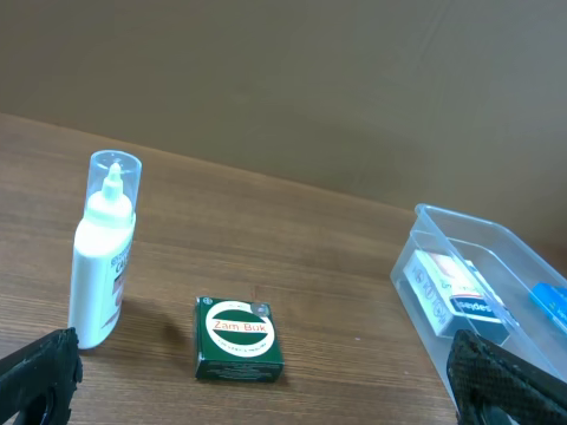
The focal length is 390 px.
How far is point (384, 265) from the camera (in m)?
0.503
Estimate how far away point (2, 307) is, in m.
0.282
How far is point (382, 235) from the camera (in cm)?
57.6
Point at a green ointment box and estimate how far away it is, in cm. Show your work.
Location: (235, 329)
Edges: (196, 338), (277, 340)
Span in pixels = √((277 − 196)² + (340 − 338)²) = 81 px
Real span ≈ 6.2 cm
Distance from the camera = focal length × real span ÷ span in pixels = 390 × 6.2 ÷ 81 = 29.9 cm
